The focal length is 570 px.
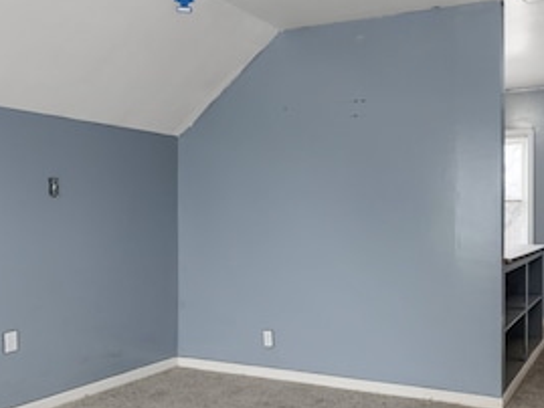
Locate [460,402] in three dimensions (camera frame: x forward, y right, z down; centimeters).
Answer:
(344, 121, 127)

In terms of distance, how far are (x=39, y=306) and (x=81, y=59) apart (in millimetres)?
1535

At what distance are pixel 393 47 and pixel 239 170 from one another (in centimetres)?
148

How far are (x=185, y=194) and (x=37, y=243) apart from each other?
4.00 ft

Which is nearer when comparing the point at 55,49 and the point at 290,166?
the point at 55,49

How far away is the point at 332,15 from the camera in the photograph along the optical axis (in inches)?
152

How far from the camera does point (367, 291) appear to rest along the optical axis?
3.84 m

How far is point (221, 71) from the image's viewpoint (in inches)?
170

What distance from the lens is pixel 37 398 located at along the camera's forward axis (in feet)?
12.3

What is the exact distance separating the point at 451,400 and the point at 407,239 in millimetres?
1079

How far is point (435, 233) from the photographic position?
11.8 ft

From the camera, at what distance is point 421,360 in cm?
362

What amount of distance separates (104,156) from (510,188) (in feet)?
13.7

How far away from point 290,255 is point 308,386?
3.08 feet

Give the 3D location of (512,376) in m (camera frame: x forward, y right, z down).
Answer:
(3.67, 1.67, 1.20)

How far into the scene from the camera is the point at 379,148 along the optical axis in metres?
3.82

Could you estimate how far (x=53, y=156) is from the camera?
3893mm

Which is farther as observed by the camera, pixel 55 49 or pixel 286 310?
pixel 286 310

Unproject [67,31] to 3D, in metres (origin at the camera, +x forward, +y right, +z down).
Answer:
(3.35, -1.08, -0.95)

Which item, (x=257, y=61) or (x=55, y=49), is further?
(x=257, y=61)

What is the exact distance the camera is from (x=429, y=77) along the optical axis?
11.9ft
